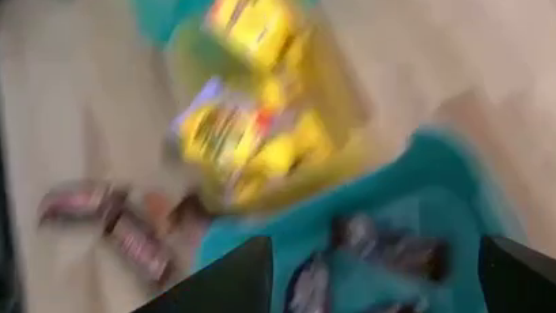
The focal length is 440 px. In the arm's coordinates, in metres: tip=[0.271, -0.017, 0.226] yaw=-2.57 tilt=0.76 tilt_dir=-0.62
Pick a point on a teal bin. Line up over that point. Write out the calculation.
Teal bin: pixel (430, 195)
Going straight down, the gripper lands at: (462, 304)
Gap right in the image ≈ -0.017 m
Gap up in the image ≈ 0.082 m
Image right, in the arm's axes = (cos(yaw), sin(yaw)) = (cos(-2.57), sin(-2.57)) = (-0.841, -0.541)
Image up, in the arm's axes = (-sin(yaw), cos(yaw)) = (0.541, -0.841)
Move = gap right · image right + gap up · image up = -0.017 · (-0.841, -0.541) + 0.082 · (0.541, -0.841) = (0.059, -0.060) m
Goal = tip + move = (0.271, -0.017) + (0.059, -0.060) = (0.330, -0.077) m
Distance to move = √(0.059² + (-0.060)²) = 0.084 m
Lined up to begin with (within 0.02 m)? 0.084 ≥ 0.02, so no
